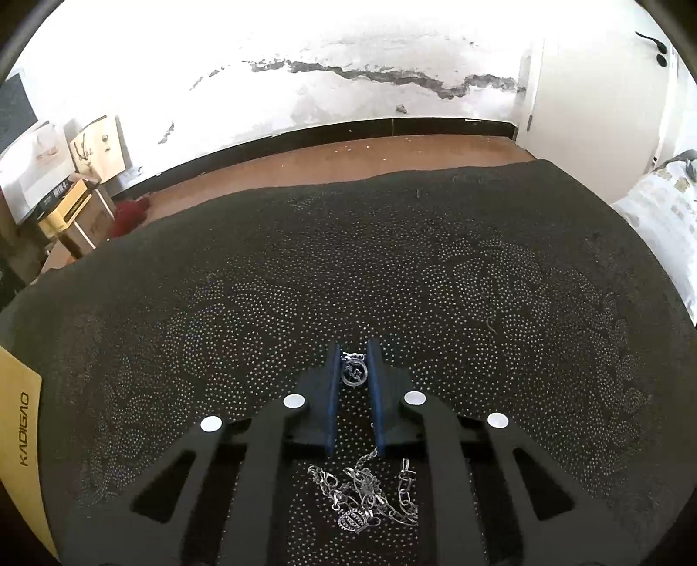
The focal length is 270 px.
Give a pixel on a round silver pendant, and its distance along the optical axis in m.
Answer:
(354, 374), 0.119 m

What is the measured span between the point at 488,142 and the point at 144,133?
1.876 metres

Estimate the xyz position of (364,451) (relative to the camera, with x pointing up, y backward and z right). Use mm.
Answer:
(-73, -99, 6)

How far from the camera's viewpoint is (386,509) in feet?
0.267

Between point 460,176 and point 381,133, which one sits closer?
point 460,176

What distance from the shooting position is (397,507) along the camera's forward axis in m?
0.081

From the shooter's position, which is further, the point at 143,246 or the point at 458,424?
the point at 143,246

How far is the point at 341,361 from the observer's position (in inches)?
4.57

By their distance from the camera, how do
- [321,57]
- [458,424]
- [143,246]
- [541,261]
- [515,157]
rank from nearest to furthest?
[458,424]
[541,261]
[143,246]
[321,57]
[515,157]

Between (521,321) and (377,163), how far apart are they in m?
1.095

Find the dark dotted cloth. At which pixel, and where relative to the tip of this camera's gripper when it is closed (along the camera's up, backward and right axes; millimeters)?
[435,270], offset (42, -24, 52)

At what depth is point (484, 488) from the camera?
4.7 centimetres

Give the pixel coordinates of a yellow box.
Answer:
[20,434]

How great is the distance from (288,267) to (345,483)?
4.96 inches

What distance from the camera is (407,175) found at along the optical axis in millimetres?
223

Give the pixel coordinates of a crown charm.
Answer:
(354, 519)

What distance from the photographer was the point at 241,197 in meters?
0.219

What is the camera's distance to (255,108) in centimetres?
101.6

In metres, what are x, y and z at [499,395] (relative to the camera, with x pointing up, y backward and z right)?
(-0.055, -0.107, 0.073)

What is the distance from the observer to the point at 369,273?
0.514ft

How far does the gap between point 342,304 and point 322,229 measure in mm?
63
